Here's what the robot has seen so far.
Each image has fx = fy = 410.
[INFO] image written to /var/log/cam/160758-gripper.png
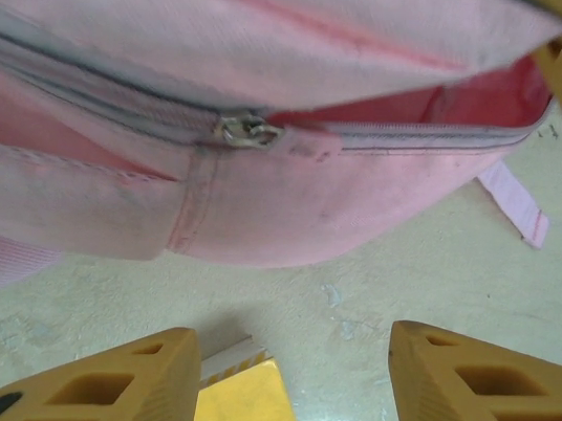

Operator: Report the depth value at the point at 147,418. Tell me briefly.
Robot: The point at 147,418 sits 0.066 m from the camera.
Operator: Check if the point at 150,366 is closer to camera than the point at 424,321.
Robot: Yes
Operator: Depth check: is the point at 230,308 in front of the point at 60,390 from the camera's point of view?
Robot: No
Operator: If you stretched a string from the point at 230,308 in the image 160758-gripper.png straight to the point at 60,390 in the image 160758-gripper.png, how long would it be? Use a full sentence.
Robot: Between the point at 230,308 in the image 160758-gripper.png and the point at 60,390 in the image 160758-gripper.png, the distance is 0.148 m.
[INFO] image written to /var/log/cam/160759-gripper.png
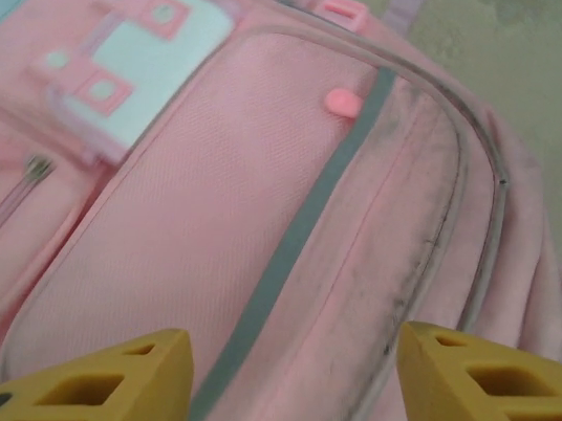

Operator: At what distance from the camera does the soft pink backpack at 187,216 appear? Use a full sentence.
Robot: The depth of the soft pink backpack at 187,216 is 0.193 m.
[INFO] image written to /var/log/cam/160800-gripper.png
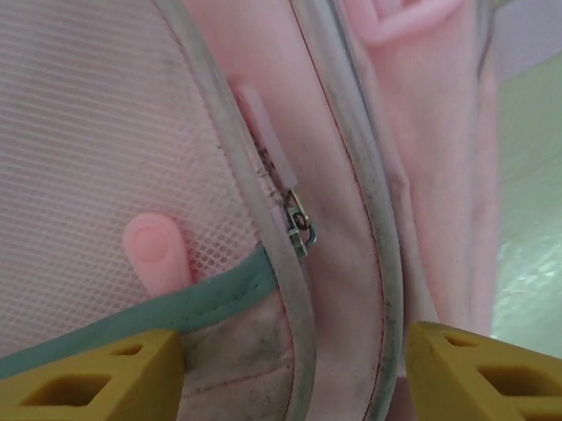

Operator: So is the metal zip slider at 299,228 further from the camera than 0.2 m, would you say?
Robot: No
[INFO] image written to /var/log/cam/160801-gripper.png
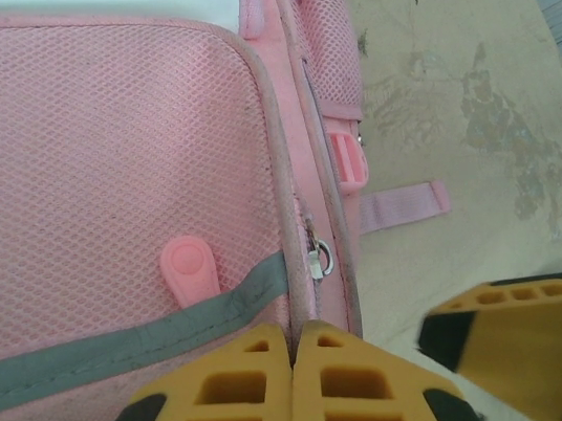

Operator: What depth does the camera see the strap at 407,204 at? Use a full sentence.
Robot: The image puts the strap at 407,204 at a depth of 0.305 m.
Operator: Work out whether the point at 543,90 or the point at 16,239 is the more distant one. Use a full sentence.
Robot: Of the two, the point at 543,90 and the point at 16,239, the farther is the point at 543,90.
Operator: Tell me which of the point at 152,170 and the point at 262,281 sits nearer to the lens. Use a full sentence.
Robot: Comparing how far the point at 152,170 and the point at 262,281 are from the camera, the nearer is the point at 262,281.
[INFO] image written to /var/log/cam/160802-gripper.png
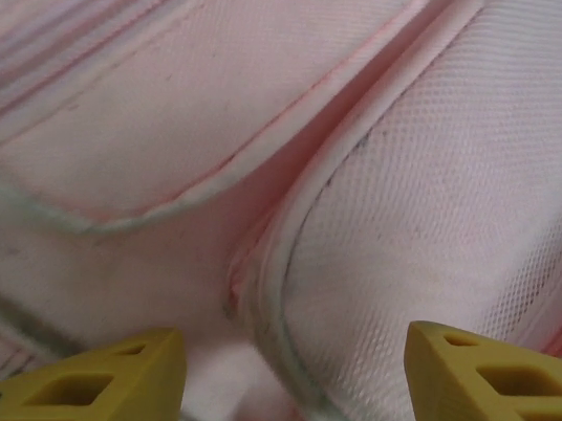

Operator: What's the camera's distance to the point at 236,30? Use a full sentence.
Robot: Judging by eye, the point at 236,30 is 0.086 m from the camera.
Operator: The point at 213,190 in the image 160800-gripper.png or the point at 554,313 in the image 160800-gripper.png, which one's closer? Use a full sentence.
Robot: Comparing the point at 554,313 in the image 160800-gripper.png and the point at 213,190 in the image 160800-gripper.png, the smaller distance from the camera belongs to the point at 213,190 in the image 160800-gripper.png.
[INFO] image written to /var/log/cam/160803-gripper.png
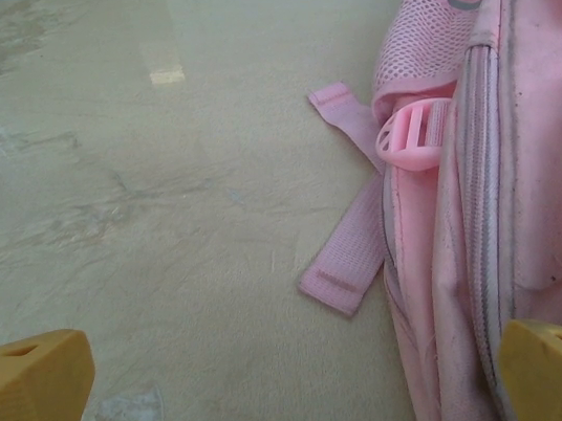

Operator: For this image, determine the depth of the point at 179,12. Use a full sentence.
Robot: The range from the camera to the point at 179,12 is 0.300 m.
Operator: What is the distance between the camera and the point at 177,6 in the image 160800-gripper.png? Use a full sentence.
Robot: The distance between the camera and the point at 177,6 in the image 160800-gripper.png comes out to 0.087 m.
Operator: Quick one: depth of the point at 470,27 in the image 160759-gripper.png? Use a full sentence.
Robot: The range from the camera to the point at 470,27 in the image 160759-gripper.png is 0.329 m.
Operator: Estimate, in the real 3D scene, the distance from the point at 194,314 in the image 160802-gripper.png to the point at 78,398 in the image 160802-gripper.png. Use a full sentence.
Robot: A string stretched from the point at 194,314 in the image 160802-gripper.png to the point at 78,398 in the image 160802-gripper.png would measure 0.028 m.
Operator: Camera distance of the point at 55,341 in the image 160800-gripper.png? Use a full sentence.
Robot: From where the picture was taken, the point at 55,341 in the image 160800-gripper.png is about 0.092 m away.
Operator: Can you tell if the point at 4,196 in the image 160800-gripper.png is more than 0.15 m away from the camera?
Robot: No
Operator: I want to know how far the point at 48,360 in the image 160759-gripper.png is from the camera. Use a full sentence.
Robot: The point at 48,360 in the image 160759-gripper.png appears at a camera distance of 0.175 m.
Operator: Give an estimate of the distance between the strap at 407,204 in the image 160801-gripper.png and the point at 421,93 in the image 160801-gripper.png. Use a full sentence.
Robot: The point at 421,93 in the image 160801-gripper.png lies at a distance from the strap at 407,204 in the image 160801-gripper.png of about 0.100 m.
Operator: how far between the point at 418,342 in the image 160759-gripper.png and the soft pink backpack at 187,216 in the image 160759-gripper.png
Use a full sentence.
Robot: The distance of the point at 418,342 in the image 160759-gripper.png from the soft pink backpack at 187,216 in the image 160759-gripper.png is about 0.135 m.
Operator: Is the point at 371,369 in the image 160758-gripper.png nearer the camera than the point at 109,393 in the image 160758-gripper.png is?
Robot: No
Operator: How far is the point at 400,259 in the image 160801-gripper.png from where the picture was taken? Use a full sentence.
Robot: Relative to the camera, the point at 400,259 in the image 160801-gripper.png sits at a depth of 0.292 m.
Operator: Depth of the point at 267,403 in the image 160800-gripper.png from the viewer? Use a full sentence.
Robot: From the lens, the point at 267,403 in the image 160800-gripper.png is about 0.097 m away.
